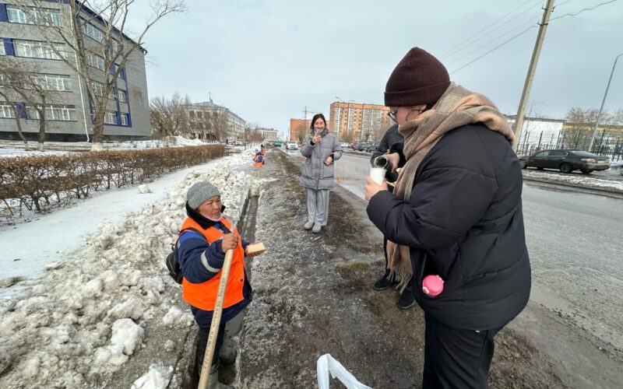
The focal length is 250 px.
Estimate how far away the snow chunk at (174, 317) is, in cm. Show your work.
Endpoints: (178, 308), (165, 325)
Real span ~ 19.5 cm
Span in pixels = sqrt((178 - 165)**2 + (325 - 308)**2) = 21 px
Depth = focal length * real span / span in pixels = 250 * 19.5 / 21 = 232.1 cm
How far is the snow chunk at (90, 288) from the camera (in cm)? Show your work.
Endpoints: (81, 288), (103, 288)
Real span ~ 21.1 cm
Span in pixels = 103 - 81 = 22 px
Depth = focal length * real span / span in pixels = 250 * 21.1 / 22 = 239.8 cm
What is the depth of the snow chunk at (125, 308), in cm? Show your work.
Endpoints: (108, 311), (143, 310)
Real span ~ 32.0 cm
Span in pixels = sqrt((143 - 108)**2 + (311 - 310)**2) = 35 px
Depth = focal length * real span / span in pixels = 250 * 32.0 / 35 = 228.6 cm
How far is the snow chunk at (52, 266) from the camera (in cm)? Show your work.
Endpoints: (44, 268), (62, 264)
Real span ~ 19.8 cm
Span in pixels = sqrt((62 - 44)**2 + (268 - 264)**2) = 18 px
Depth = focal length * real span / span in pixels = 250 * 19.8 / 18 = 275.0 cm
